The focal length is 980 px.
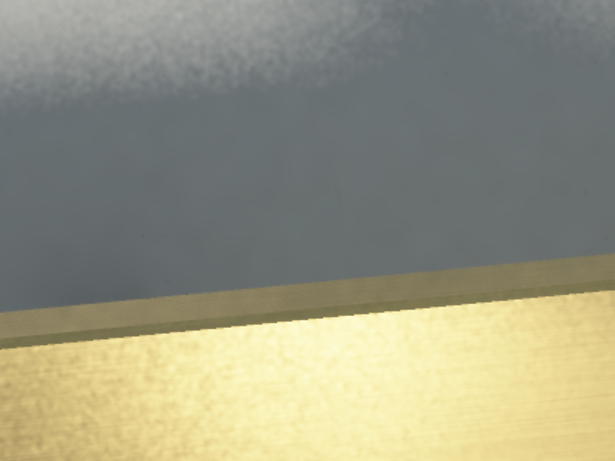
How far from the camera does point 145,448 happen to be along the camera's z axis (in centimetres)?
22.9

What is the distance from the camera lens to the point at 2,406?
228 mm

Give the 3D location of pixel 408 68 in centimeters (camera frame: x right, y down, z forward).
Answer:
(8.3, -13.2, 80.6)

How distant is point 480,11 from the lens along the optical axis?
0.796 m

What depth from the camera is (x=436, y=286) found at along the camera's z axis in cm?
23.2

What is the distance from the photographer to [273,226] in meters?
0.833

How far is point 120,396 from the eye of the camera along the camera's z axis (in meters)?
0.227

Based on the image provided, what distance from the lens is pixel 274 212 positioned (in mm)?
831

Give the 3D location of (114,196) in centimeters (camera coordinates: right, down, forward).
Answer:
(-16.0, -2.8, 83.3)

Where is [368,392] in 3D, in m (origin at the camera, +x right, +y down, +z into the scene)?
(0.014, 0.037, 0.225)

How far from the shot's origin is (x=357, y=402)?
0.740ft

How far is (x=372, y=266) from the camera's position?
32.93 inches

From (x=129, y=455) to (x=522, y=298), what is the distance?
0.097 meters
